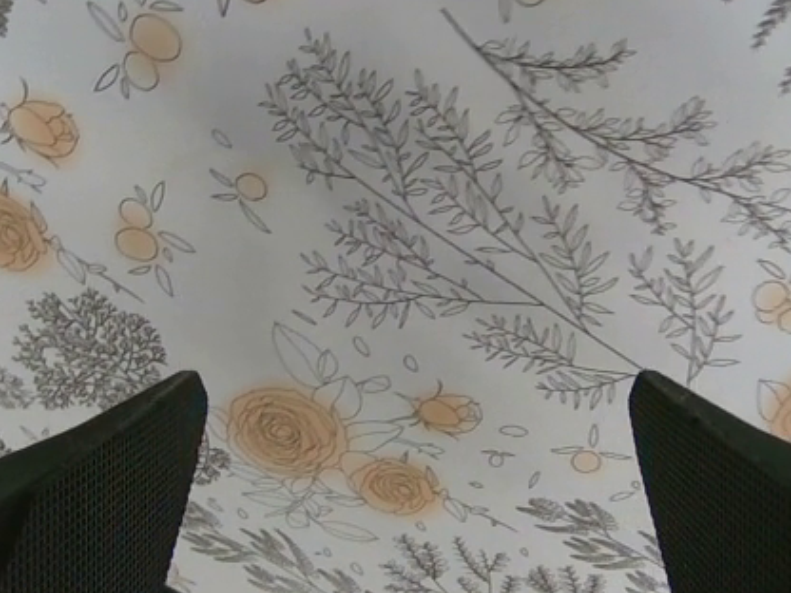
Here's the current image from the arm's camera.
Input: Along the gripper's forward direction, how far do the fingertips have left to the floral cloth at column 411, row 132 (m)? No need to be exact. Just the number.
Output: 0.07
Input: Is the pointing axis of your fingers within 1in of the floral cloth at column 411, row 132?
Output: Yes
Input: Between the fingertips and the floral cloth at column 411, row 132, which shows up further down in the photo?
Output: The fingertips
